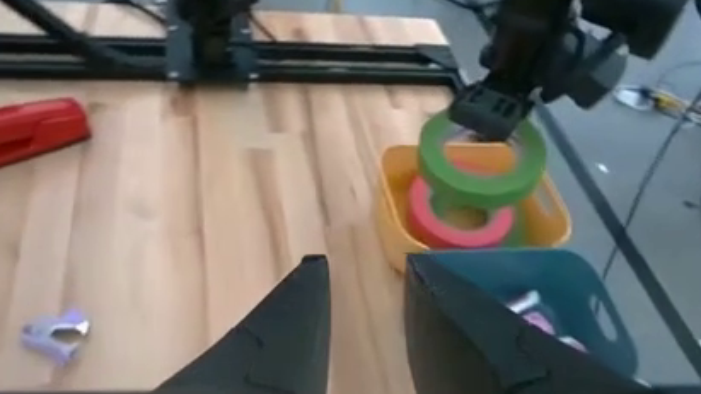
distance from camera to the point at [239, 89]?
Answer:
30.3 inches
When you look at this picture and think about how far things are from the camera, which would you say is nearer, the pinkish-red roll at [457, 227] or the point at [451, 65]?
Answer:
the pinkish-red roll at [457, 227]
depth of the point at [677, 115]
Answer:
99.7 inches
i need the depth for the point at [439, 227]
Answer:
24.0 inches
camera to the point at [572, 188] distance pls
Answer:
81.8 inches
